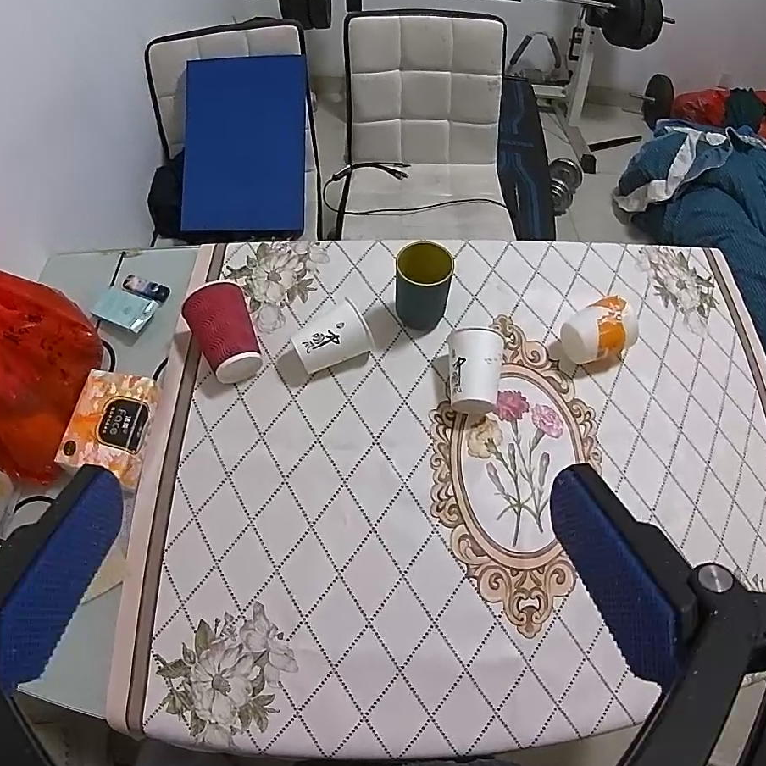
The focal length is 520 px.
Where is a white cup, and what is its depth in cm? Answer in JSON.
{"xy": [474, 348], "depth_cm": 60.2}
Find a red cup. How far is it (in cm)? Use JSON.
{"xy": [215, 314], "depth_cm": 64.2}
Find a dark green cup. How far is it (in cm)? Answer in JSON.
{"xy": [423, 264], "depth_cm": 65.2}
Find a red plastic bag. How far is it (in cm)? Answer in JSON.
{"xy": [3, 352], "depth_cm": 53.4}
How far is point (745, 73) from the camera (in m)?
1.99
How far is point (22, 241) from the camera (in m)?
0.75
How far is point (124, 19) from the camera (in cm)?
101.2
